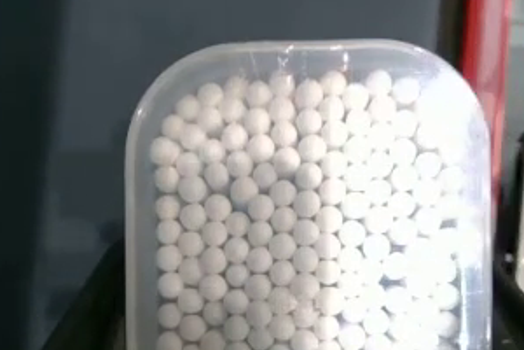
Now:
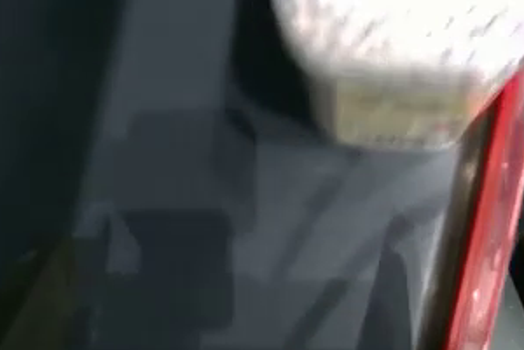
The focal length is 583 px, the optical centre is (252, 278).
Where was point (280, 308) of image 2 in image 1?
out of view
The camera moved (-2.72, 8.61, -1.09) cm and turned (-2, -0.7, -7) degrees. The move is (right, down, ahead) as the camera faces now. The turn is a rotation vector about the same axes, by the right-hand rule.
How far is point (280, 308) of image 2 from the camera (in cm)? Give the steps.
Match in image 1: out of view, so can't triangulate
Depth ≈ 20.9 cm
